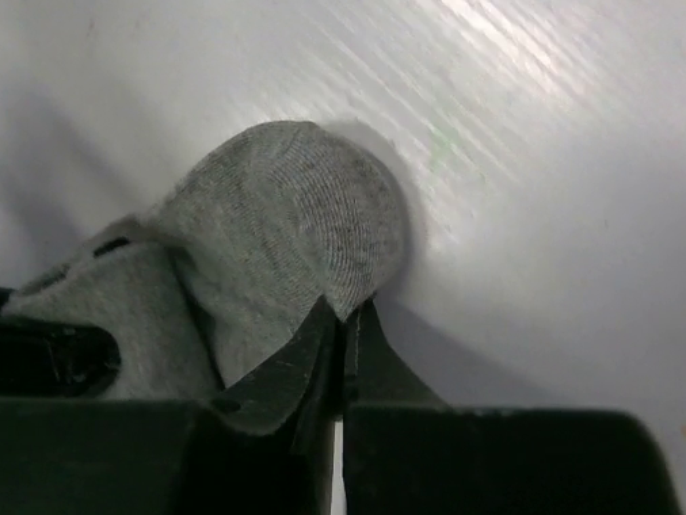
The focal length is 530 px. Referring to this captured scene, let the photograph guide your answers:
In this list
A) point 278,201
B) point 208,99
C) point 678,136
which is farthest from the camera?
point 208,99

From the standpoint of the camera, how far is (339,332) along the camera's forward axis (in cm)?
11.7

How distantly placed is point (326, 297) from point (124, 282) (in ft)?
0.18

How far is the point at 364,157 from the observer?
0.13 meters

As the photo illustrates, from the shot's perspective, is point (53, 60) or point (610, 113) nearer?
point (610, 113)

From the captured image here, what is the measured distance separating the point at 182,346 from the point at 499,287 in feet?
0.30

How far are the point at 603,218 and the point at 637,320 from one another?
0.080 ft

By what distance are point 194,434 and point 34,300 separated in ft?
0.44

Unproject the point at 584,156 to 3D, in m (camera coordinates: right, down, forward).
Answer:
(0.054, -0.022, 0.115)

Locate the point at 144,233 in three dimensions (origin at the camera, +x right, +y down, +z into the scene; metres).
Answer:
(-0.060, -0.007, 0.163)

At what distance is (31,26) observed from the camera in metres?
0.18

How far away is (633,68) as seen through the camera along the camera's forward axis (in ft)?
0.35

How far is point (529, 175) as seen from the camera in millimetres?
121

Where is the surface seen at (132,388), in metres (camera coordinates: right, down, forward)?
(-0.058, 0.036, 0.150)

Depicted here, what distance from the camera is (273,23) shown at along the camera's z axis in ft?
0.46

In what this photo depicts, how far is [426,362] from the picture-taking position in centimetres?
14.0

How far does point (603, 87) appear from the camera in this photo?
0.11 meters

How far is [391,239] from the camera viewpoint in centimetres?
13.0

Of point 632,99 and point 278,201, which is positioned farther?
point 278,201

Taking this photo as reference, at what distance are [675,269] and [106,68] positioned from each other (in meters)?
0.17

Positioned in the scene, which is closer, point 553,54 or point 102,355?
point 553,54

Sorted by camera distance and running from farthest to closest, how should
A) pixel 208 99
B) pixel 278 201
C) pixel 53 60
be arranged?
1. pixel 53 60
2. pixel 208 99
3. pixel 278 201
